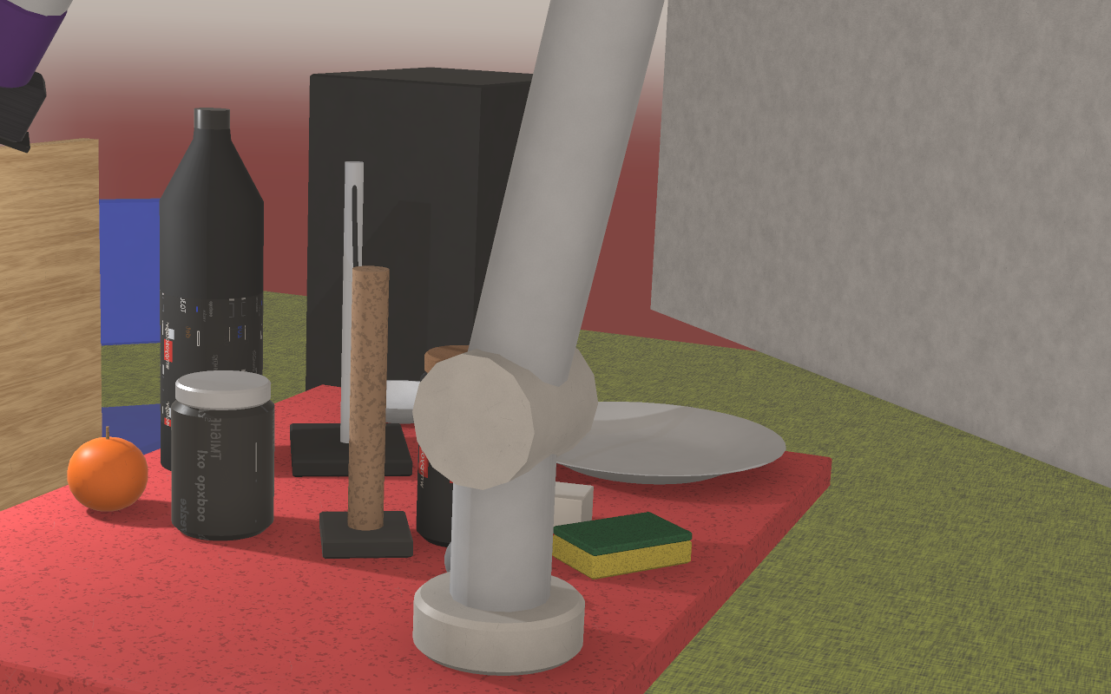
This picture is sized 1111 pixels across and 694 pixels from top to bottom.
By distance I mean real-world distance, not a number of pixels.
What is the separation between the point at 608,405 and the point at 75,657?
0.724 metres

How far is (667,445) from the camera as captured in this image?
1.596 metres

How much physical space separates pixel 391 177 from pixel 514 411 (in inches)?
76.91

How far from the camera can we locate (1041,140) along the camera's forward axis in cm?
474.0

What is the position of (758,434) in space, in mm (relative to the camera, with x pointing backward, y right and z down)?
(-1594, 192, 83)

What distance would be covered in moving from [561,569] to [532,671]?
0.658ft

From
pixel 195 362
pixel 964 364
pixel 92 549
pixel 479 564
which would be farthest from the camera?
pixel 964 364

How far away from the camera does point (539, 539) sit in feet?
3.504

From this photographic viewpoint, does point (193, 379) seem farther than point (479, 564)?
Yes

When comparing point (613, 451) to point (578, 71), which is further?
point (613, 451)

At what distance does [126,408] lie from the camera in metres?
3.133

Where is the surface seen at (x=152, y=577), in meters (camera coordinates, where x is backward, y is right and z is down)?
(-1.199, -0.288, 0.164)

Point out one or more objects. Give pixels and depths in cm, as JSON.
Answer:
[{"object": "sponge", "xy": [621, 545], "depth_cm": 124.0}, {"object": "bottle", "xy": [209, 265], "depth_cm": 140.9}]

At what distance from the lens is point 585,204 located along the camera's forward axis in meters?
1.003

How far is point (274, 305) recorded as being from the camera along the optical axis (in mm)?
6583

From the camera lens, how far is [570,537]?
4.112 feet

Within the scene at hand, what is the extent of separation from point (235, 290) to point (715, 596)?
1.594 feet

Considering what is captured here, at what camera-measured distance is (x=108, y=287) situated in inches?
121.04
